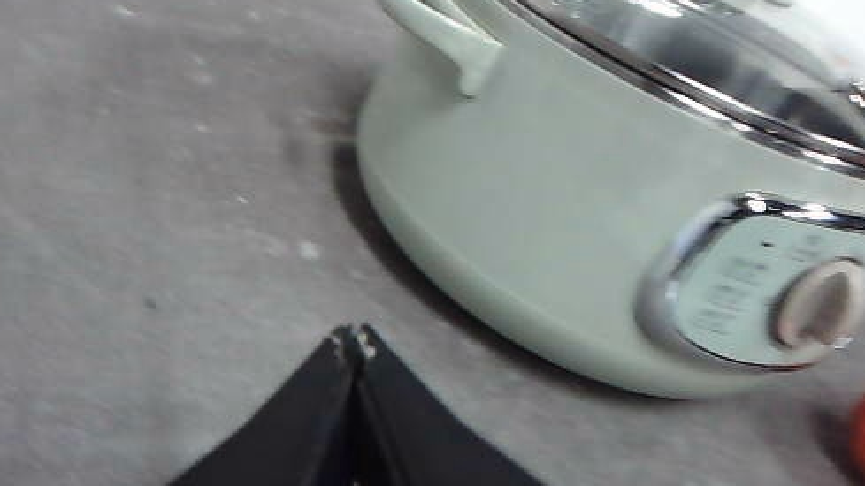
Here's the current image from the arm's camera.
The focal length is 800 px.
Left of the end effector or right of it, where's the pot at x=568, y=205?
I'd say right.

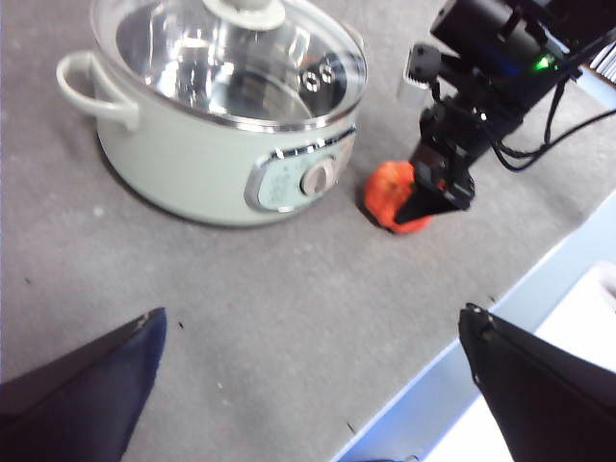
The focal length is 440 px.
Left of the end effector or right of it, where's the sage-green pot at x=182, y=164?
I'd say left.

